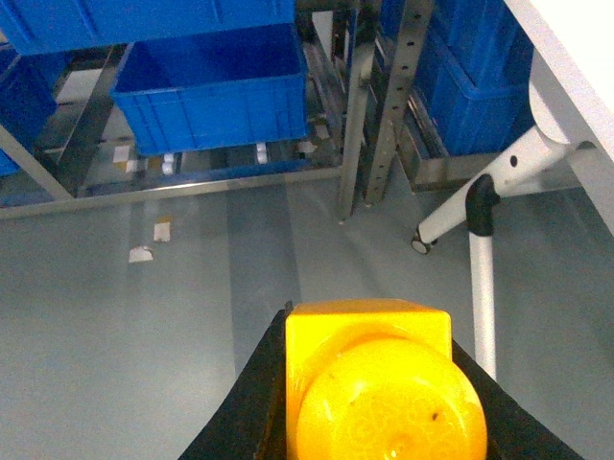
Tell me which of the bare floor seen at (191, 278) and the spot at (278, 337) sits nearer to the lens. Tell me briefly.
Answer: Going with the spot at (278, 337).
Which of the rack seen at (360, 105) or the yellow block seen at (378, 383) is the shorter distance from the camera? Answer in a sentence.
Answer: The yellow block is closest.
Need depth of the spot at (224, 300) from the camera. No need to be exact. Answer in a sentence.
Answer: The camera is 0.99 m from the spot at (224, 300).
From where this photo was taken, how far away is the spot at (298, 338)? No need to be exact. Tell me briefly.
Answer: 0.08 m, roughly.
The spot at (158, 93) is less than 0.5 m from camera, true?
Answer: No.
distance from camera to the spot at (515, 425)? No need to be exact. Answer in a sentence.
Answer: It's 0.06 m away.
the spot at (295, 279) or the spot at (454, 209) nearer to camera
Tell me briefly.
Answer: Closer: the spot at (454, 209)
